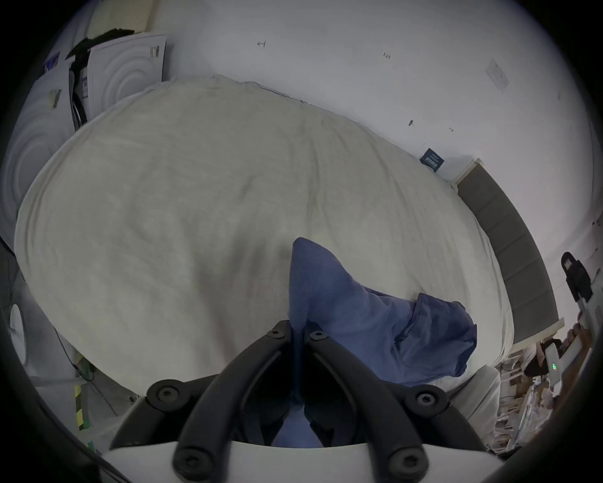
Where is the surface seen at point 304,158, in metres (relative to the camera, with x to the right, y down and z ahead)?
(0.006, -0.186, 0.380)

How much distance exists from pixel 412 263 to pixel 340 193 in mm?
213

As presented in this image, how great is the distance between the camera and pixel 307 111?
629 mm

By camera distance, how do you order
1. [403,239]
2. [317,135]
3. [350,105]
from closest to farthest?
[403,239] → [317,135] → [350,105]

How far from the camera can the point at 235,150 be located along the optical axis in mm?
321

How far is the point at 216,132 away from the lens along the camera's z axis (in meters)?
0.340

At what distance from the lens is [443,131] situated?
783 mm

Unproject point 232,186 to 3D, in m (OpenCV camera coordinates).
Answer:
(-0.111, -0.089, 0.271)

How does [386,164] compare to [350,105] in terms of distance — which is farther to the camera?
[350,105]

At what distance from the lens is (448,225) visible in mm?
525

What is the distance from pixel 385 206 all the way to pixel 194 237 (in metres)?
0.399

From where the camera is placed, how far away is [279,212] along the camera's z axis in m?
0.276

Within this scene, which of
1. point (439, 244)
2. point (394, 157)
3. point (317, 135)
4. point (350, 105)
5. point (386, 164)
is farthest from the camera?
point (350, 105)

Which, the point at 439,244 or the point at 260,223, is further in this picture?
the point at 439,244

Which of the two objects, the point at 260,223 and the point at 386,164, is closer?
the point at 260,223

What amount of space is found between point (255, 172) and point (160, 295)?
0.250m

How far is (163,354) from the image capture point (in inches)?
5.04

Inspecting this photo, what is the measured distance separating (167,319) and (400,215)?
493mm

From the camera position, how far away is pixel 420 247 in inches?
14.75

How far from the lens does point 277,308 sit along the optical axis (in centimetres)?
20.2

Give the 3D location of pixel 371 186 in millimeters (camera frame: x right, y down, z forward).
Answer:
(177, -139, 422)

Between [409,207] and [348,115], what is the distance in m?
0.771

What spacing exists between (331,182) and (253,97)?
55.1 cm
